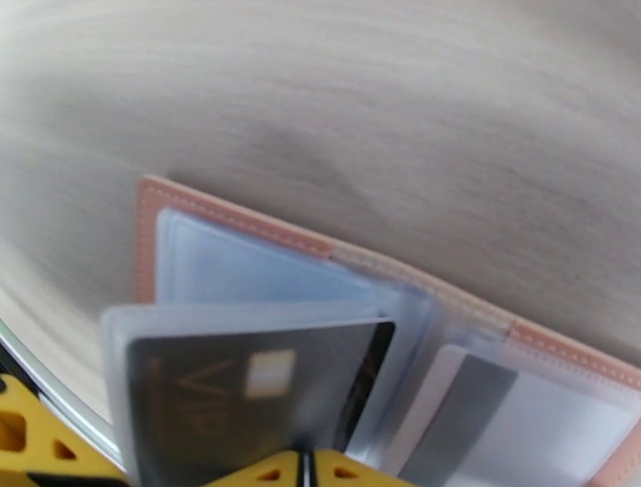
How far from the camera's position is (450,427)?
0.286 ft

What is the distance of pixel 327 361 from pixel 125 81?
0.10 m

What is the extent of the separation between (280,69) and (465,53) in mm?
41

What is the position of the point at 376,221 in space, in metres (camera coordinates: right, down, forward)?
(0.012, -0.005, 0.086)

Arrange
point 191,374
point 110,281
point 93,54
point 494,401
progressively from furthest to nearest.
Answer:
point 110,281 > point 93,54 > point 494,401 > point 191,374

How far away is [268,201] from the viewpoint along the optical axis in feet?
0.31

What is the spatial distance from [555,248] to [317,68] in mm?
63

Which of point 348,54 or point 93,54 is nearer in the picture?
point 348,54

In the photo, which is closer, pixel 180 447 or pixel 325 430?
pixel 180 447

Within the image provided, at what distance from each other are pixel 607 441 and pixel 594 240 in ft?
0.18

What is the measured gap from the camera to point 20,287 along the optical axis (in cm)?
16.5

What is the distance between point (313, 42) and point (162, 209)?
0.203ft

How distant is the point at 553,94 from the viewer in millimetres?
64

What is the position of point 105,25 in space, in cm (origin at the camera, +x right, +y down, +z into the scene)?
(-6.9, -7.3, 10.1)

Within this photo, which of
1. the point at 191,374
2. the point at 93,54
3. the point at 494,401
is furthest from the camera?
the point at 93,54

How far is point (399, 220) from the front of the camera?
8.4 cm

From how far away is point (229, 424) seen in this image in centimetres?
6.9

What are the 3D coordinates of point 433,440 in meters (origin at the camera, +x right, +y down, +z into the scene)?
(0.029, 0.049, 0.090)

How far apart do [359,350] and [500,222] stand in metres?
0.04

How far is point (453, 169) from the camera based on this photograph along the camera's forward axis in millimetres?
77

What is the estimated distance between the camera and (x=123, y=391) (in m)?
0.06

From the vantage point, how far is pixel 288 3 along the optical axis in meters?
0.08

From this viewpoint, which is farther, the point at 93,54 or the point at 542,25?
the point at 93,54
